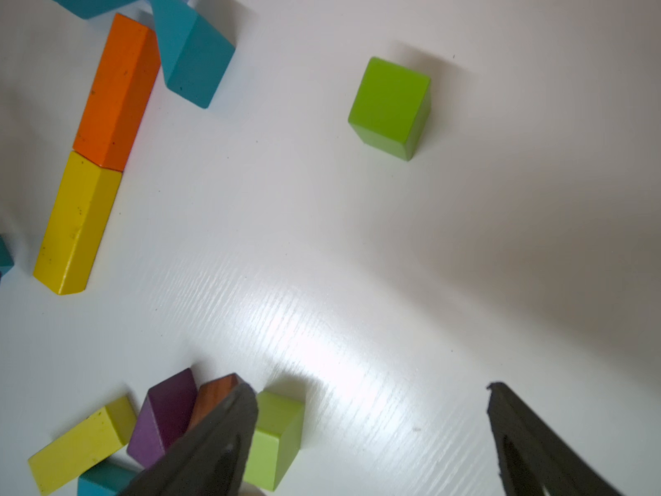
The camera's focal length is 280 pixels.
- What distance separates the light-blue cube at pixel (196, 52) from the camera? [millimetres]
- Approximately 157 millimetres.
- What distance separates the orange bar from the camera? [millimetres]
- Approximately 178 millimetres.
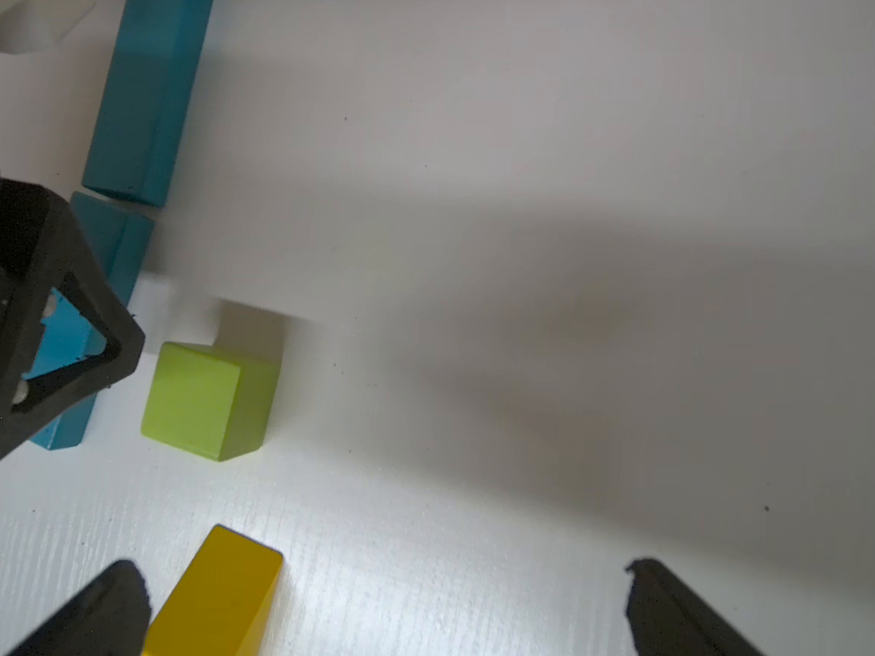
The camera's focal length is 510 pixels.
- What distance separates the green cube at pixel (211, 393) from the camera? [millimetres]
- Approximately 164 millimetres.
